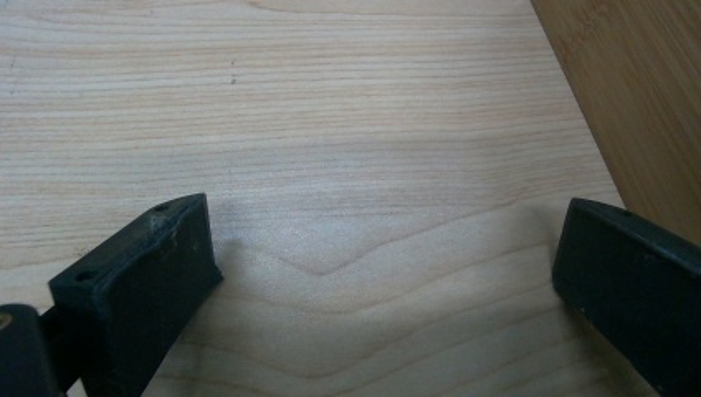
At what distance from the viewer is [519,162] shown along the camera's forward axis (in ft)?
0.388

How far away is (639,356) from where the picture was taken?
6.8cm

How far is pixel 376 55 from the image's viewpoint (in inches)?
5.29

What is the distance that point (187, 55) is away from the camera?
0.133m

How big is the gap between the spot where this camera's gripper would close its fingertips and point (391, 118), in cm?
3.7

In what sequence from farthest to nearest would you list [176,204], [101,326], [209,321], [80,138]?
[80,138] → [209,321] → [176,204] → [101,326]

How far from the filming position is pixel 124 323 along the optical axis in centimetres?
6.0

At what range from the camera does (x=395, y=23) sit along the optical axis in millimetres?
141

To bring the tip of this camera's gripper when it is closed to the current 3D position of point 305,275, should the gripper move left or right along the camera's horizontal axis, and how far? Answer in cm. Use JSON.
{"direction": "left", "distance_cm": 2.3}

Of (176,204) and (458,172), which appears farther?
(458,172)

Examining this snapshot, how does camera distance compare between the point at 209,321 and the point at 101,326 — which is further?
the point at 209,321

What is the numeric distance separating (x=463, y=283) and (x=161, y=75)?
0.126 m

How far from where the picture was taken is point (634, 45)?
10.7 cm

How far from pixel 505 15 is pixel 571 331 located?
120 mm

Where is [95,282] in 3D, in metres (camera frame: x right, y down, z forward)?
(-0.040, 0.013, 0.056)

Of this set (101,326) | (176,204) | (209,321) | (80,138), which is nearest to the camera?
(101,326)

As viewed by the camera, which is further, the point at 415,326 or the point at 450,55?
the point at 450,55

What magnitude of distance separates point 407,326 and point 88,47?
0.499 feet

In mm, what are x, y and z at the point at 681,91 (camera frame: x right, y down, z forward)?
(88, -29, 95)

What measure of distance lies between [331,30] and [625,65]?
10.0cm

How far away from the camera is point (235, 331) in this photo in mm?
97

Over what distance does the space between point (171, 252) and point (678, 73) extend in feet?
0.437

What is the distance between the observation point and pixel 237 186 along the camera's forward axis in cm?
11.3

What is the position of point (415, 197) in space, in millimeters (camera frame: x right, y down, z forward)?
(20, 0, 112)

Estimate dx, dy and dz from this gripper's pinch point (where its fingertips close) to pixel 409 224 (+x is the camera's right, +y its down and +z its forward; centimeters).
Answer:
(0.8, 0.0, -0.4)

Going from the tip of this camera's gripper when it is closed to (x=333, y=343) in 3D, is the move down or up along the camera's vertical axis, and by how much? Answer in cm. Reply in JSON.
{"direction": "down", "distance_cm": 3.1}

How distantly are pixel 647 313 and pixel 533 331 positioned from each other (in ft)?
0.120
